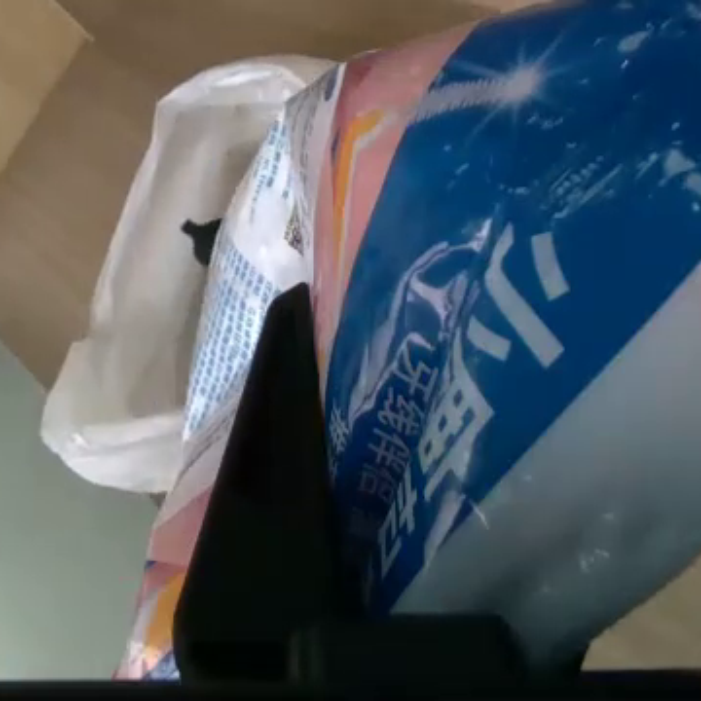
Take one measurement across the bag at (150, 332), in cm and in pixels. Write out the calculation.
Physical size ≈ 31.5 cm
Edge pixels: (95, 482), (251, 60)
Size in the image = √((251 − 95)² + (482 − 60)²) = 450 px
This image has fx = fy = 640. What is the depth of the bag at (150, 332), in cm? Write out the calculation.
Distance from the camera = focal length × physical size / size in the image = 640 × 31.5 / 450 = 44.8 cm
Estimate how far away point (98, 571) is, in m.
1.44
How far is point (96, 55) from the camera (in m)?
0.73
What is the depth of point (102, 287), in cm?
51.2
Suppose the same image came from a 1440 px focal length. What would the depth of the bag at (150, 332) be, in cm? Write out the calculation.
Distance from the camera = focal length × physical size / size in the image = 1440 × 31.5 / 450 = 100.8 cm
